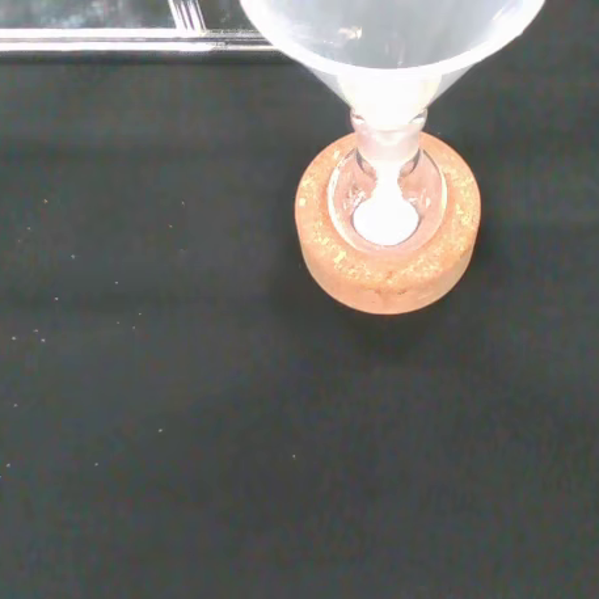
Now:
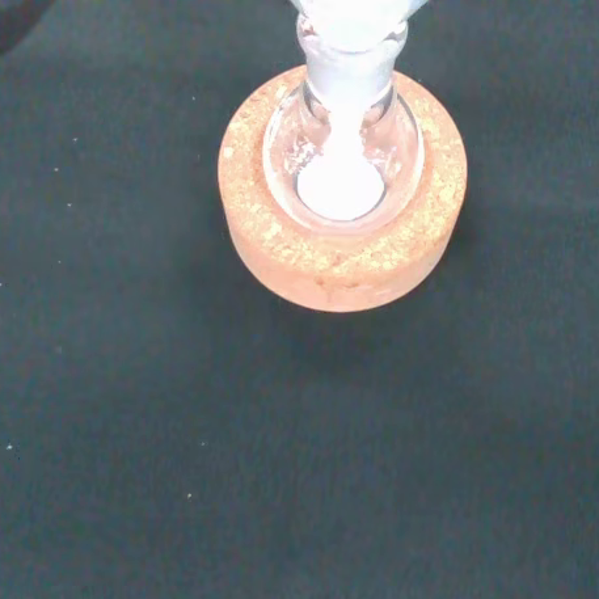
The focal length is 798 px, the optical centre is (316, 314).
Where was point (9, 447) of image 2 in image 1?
[159, 431]
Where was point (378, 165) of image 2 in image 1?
[413, 202]
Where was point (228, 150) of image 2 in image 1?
[302, 200]
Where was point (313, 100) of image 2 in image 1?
[363, 161]
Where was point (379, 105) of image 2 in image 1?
[411, 161]
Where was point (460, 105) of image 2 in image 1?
[473, 149]
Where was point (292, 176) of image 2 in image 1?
[350, 215]
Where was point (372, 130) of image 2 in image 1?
[408, 179]
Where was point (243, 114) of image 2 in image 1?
[310, 174]
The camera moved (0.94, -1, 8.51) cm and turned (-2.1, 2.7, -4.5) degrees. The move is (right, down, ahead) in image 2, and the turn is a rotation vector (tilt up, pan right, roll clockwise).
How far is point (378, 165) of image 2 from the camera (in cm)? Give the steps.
In image 1: (413, 202)
Lens distortion: small
With the camera's turn undone = (413, 202) rotated by (2.1, -2.7, 4.5) degrees = (385, 179)
Parallax in y = 179 − 165 = 14 px
Pixels from centre = 179 − 314 = -135 px
Depth = (focal length × move down − pixels from centre × move ahead) ÷ parallax = (798 × (-1) − (-135) × 8.51) ÷ 14 = (-798 − (-1148.85)) ÷ 14 = 350.85 ÷ 14 = 25.1 cm
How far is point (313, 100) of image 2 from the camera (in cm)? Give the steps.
In image 1: (363, 161)
Lens distortion: small
With the camera's turn undone = (363, 161) rotated by (2.1, -2.7, 4.5) degrees = (339, 134)
Parallax in y = 134 − 100 = 34 px
Pixels from centre = 134 − 314 = -180 px
Depth = (focal length × move down − pixels from centre × move ahead) ÷ parallax = (798 × (-1) − (-180) × 8.51) ÷ 34 = (-798 − (-1531.8)) ÷ 34 = 733.8 ÷ 34 = 21.6 cm
